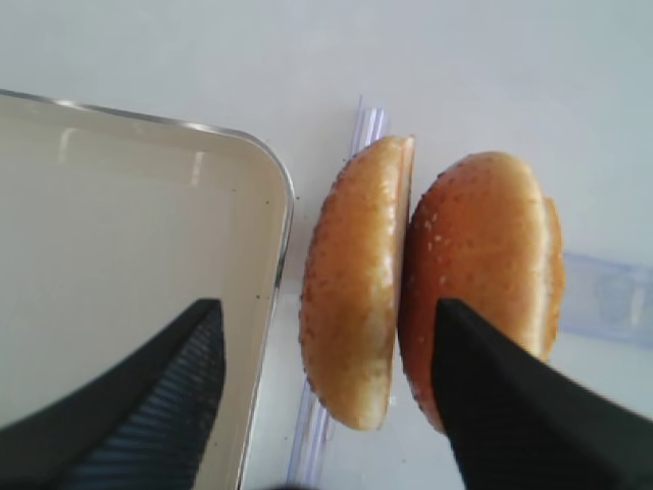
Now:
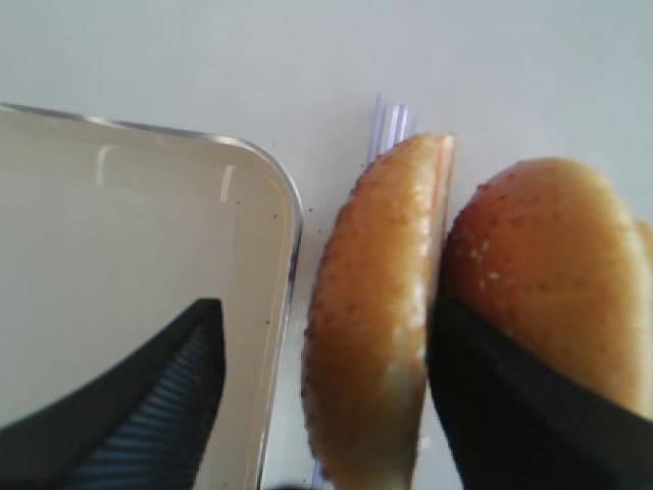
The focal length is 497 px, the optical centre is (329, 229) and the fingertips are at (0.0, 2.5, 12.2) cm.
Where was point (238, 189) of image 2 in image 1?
[233, 177]
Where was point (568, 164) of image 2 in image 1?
[502, 156]
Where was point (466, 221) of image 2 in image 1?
[425, 201]
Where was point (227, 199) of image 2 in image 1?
[223, 186]
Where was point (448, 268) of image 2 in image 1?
[409, 240]
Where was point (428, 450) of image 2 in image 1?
[394, 406]
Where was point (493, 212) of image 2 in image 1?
[443, 192]
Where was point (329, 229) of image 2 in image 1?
[316, 215]
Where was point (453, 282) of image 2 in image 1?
[410, 247]
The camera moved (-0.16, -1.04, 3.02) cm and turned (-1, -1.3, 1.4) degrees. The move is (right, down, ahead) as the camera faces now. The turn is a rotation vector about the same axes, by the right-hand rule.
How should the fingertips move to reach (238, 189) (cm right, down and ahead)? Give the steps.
Same point in image 1: (233, 177)
Lens distortion: small
With the camera's turn undone = (233, 177) rotated by (1, 1.3, -1.4) degrees = (243, 171)
Shift in y = 171 - 189 = -18 px
Pixels from centre = 171 - 229 = -58 px
Depth = (focal length × move down - pixels from centre × move ahead) / shift = (497 × (-1.04) - (-58) × 3.02) / (-18) = (-516.88 - (-175.16)) / (-18) = -341.72 / (-18) = 19.0 cm
Right of the camera = (x - centre x) × depth / focal length = (238 - 329) × 19.0 / 497 = -3.5 cm
Down from the camera = (y - centre y) × depth / focal length = (189 - 229) × 19.0 / 497 = -1.5 cm
Offset = (right, down, depth) - fingertips = (-3.5, -1.5, 19.0) - (0.0, 2.5, 12.2) = (-3.5, -4.0, 6.8) cm
Between the fingers? no
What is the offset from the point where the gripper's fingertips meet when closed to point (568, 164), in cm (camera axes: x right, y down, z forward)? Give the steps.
Same point in image 1: (502, 156)
Lens distortion: small
With the camera's turn undone = (502, 156) rotated by (1, 1.3, -1.4) degrees = (513, 142)
Shift in x = 513 - 568 = -55 px
Pixels from centre = 513 - 329 = 184 px
Depth = (focal length × move right - pixels from centre × move ahead) / shift = (497 × (-0.16) - 184 × 3.02) / (-55) = (-79.52 - 555.68) / (-55) = -635.2 / (-55) = 11.5 cm
Right of the camera = (x - centre x) × depth / focal length = (568 - 329) × 11.5 / 497 = 5.5 cm
Down from the camera = (y - centre y) × depth / focal length = (164 - 229) × 11.5 / 497 = -1.5 cm
Offset = (right, down, depth) - fingertips = (5.5, -1.5, 11.5) - (0.0, 2.5, 12.2) = (5.5, -4.0, -0.7) cm
Between the fingers? no
